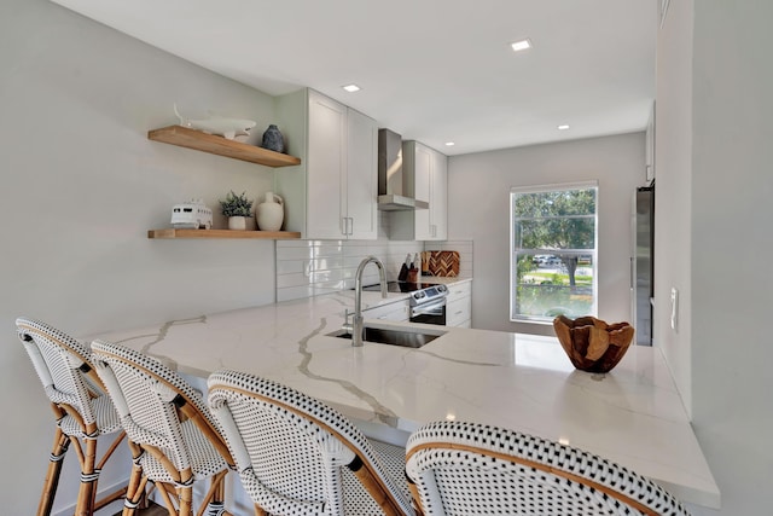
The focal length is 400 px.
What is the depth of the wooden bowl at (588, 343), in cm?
122.4
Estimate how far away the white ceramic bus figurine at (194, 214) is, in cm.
205.7
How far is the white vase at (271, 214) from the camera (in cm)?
258.6
